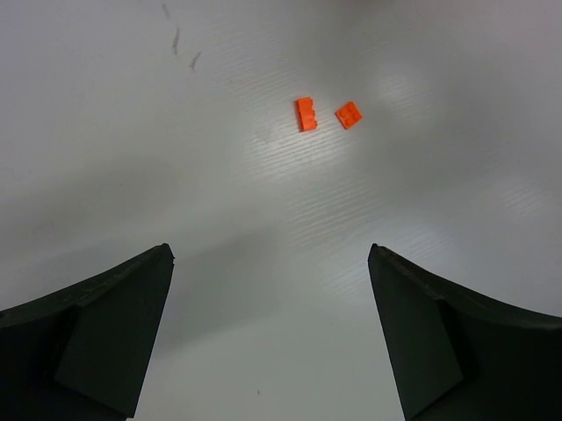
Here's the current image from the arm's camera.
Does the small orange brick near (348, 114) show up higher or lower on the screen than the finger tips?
higher

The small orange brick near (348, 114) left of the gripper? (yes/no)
no

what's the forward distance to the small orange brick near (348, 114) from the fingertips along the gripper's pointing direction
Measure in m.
about 0.146 meters

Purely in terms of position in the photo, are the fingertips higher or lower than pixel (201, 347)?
higher

